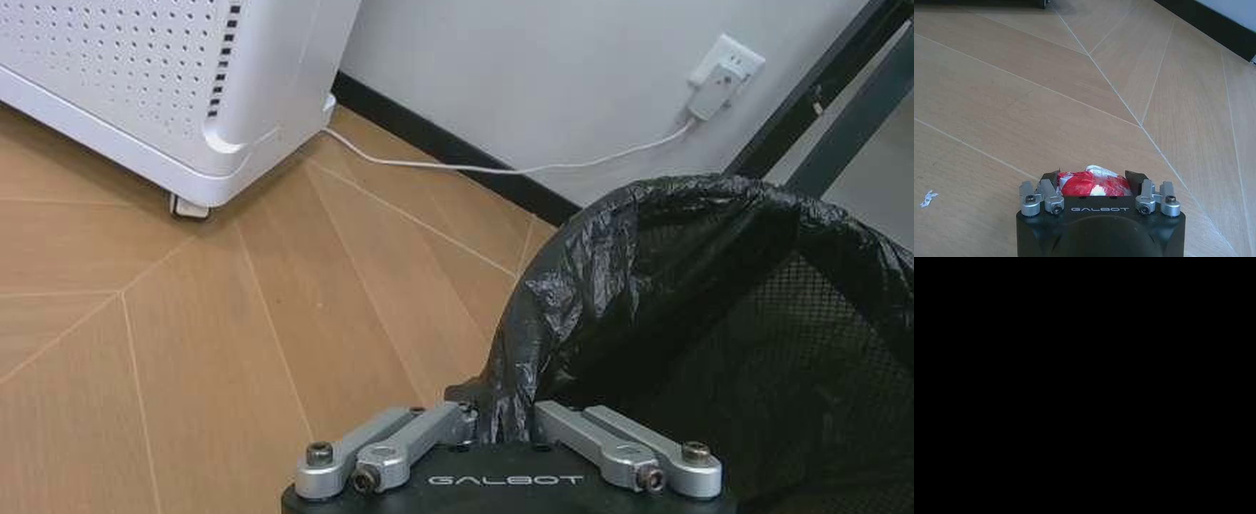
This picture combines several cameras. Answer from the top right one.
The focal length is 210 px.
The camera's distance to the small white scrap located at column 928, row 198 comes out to 19.5 cm.
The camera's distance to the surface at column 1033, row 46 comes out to 39.1 cm.
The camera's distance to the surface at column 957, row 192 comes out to 20.3 cm.
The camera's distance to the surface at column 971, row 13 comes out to 41.1 cm.
